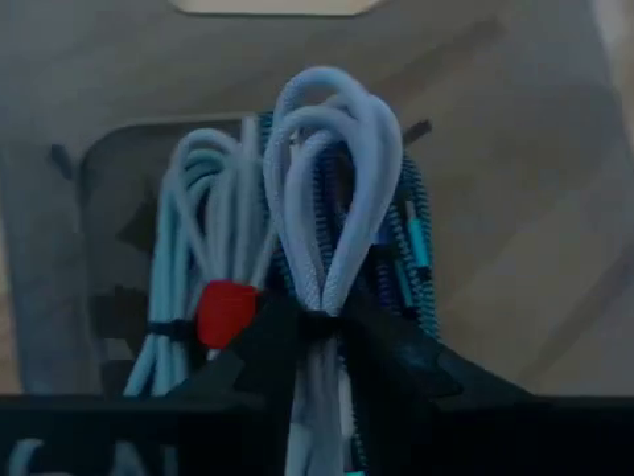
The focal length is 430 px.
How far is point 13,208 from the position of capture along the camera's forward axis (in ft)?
0.42

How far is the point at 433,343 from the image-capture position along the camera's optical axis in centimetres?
7.9

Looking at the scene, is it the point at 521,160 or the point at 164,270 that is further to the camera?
the point at 521,160

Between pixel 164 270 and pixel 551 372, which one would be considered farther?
pixel 551 372

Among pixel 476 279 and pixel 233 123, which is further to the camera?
pixel 476 279

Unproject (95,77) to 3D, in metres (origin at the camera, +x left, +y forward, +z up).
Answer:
(0.078, 0.145, 0.056)

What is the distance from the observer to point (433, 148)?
0.635 feet

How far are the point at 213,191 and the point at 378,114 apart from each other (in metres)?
0.05

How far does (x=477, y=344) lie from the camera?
7.31 inches

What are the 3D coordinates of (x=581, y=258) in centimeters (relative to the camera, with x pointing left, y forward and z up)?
(-12.8, 21.5, -1.0)

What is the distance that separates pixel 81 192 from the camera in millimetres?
137

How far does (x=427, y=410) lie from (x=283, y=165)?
6.6 cm

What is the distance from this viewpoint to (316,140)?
0.10 meters

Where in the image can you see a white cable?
[329,198]

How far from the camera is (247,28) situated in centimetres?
16.9

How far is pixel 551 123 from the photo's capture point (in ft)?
0.73

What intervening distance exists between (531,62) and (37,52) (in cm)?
22.3

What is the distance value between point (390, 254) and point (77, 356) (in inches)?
4.02
